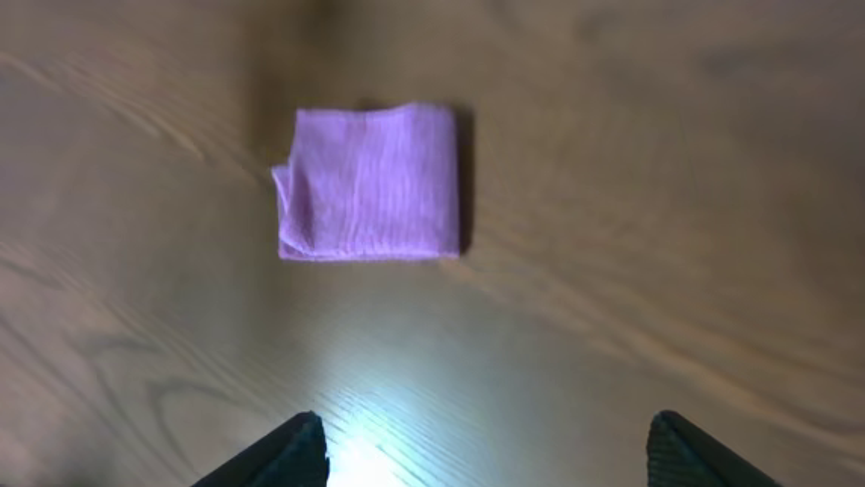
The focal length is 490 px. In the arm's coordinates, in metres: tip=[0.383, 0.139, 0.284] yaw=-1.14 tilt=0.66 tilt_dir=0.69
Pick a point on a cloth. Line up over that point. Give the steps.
Cloth: at (368, 176)
Where the gripper would land: (556, 393)
Offset right in the picture ≈ -0.146 m
Offset up in the picture ≈ 0.173 m
Picture right, in the arm's axes = (cos(yaw), sin(yaw)) = (cos(-1.14), sin(-1.14)) = (0.418, -0.909)
Picture up, in the arm's axes = (-sin(yaw), cos(yaw)) = (0.909, 0.418)
Move = offset right × picture right + offset up × picture up = -0.146 × (0.418, -0.909) + 0.173 × (0.909, 0.418) = (0.096, 0.205) m
Target = tip + move = (0.383, 0.139) + (0.096, 0.205) = (0.479, 0.344) m
Distance to move = √(0.096² + 0.205²) = 0.226 m
Lined up to begin with (within 0.02 m)? 0.226 ≥ 0.02, so no
